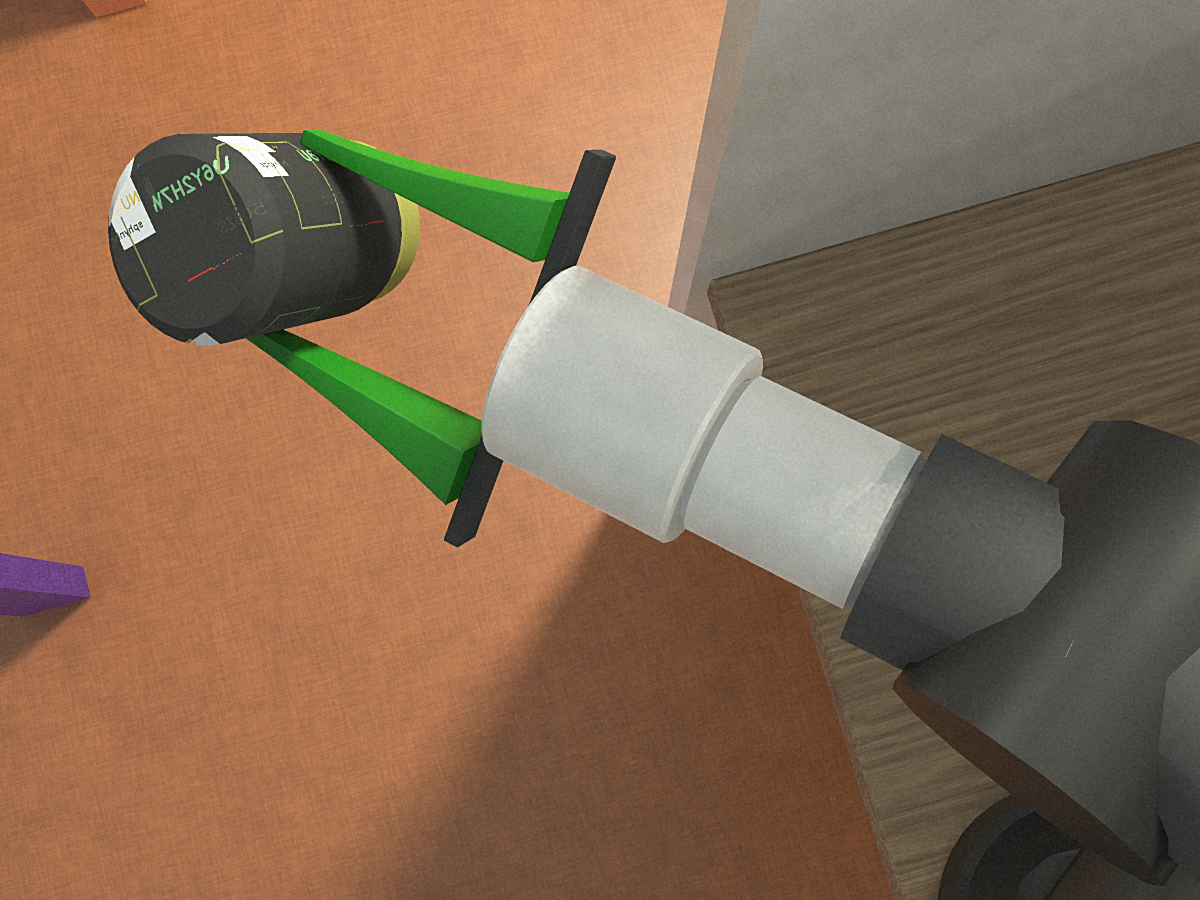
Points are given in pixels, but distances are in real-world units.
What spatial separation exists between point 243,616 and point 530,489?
0.325 meters

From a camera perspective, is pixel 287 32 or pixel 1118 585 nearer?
pixel 1118 585

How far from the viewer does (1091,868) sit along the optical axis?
1.756 ft

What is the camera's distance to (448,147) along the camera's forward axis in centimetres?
153.3

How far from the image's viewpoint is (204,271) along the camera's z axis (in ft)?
1.379

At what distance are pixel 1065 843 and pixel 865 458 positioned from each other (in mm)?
305

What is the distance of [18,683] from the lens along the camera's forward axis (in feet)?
4.763

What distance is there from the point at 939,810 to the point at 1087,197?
0.305m

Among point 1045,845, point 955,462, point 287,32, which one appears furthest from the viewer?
point 287,32

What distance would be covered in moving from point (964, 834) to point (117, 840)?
104.8cm

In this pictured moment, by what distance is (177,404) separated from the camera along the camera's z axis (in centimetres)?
149.3

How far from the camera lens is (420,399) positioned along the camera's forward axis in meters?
0.466

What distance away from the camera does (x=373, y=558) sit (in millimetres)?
1470

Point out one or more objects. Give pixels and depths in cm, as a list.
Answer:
- jar (252, 236): 41.2 cm

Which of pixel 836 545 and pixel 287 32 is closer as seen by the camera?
pixel 836 545

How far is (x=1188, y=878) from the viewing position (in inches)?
20.00

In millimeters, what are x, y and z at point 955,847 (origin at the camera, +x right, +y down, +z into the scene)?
(162, 181, 642)

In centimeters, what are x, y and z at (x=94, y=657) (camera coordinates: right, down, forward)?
(-52.2, 21.4, 145.6)
